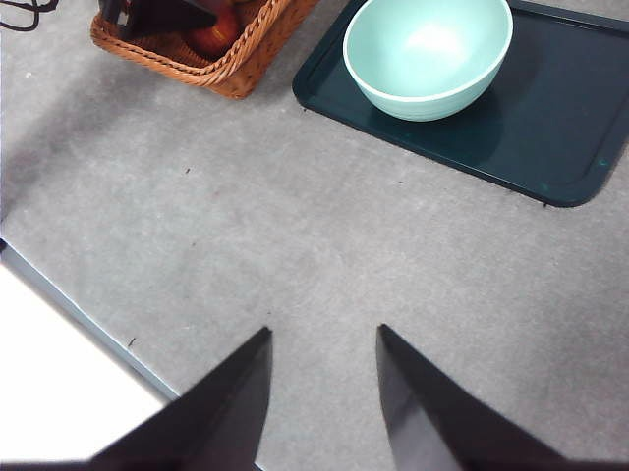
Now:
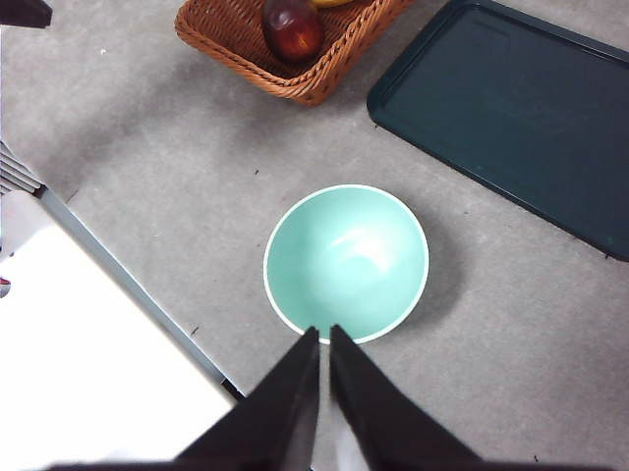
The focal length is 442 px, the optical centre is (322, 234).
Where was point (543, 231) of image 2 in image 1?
[478, 189]
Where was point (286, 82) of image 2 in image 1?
[201, 71]
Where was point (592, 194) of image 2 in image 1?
[522, 145]
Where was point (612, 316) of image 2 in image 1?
[557, 264]
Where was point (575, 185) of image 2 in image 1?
[505, 139]
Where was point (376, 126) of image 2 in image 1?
[305, 109]
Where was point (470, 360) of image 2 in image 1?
[418, 330]
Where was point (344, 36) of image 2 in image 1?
[256, 20]
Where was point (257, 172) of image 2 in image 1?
[188, 170]
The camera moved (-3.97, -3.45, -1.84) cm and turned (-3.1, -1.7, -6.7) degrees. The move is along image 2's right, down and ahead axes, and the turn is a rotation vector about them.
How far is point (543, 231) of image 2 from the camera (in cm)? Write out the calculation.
Same point in image 1: (478, 189)
Lens distortion: small
Corrected for the turn = (478, 189) rotated by (3.1, 1.7, 6.7) degrees = (500, 184)
Disparity in y = 184 − 231 = -47 px
Pixels from centre = 184 − 234 = -50 px
Depth = (focal length × move down − pixels from centre × move ahead) ÷ disparity = (442 × (-3.45) − (-50) × (-1.84)) ÷ (-47) = (-1524.9 − 92) ÷ (-47) = -1616.9 ÷ (-47) = 34.4 cm
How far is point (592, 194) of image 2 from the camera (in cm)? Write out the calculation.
Same point in image 1: (522, 145)
Lens distortion: small
Corrected for the turn = (522, 145) rotated by (3.1, 1.7, 6.7) degrees = (551, 144)
Disparity in y = 144 − 194 = -50 px
Pixels from centre = 144 − 234 = -90 px
Depth = (focal length × move down − pixels from centre × move ahead) ÷ disparity = (442 × (-3.45) − (-90) × (-1.84)) ÷ (-50) = (-1524.9 − 165.6) ÷ (-50) = -1690.5 ÷ (-50) = 33.8 cm
